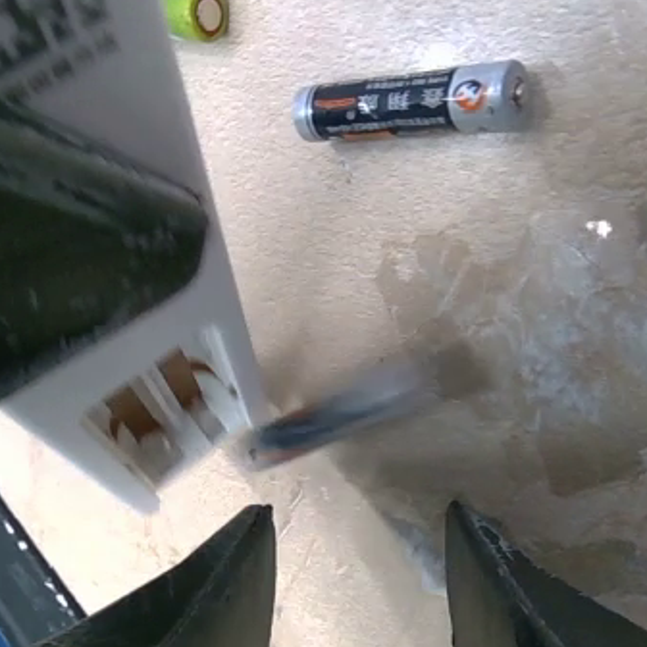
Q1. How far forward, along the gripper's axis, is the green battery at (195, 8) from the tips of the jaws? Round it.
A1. That'd be 7 centimeters.

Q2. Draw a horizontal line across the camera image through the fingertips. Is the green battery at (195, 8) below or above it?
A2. The green battery at (195, 8) appears above the fingertips in the camera image.

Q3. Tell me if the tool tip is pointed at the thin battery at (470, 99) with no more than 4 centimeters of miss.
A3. No

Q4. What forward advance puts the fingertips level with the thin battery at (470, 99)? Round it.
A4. 3 centimeters from the fingertips.

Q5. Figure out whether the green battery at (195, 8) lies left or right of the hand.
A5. I'm going with left.

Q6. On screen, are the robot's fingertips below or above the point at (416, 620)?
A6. The robot's fingertips appear above the point at (416, 620) in the image.

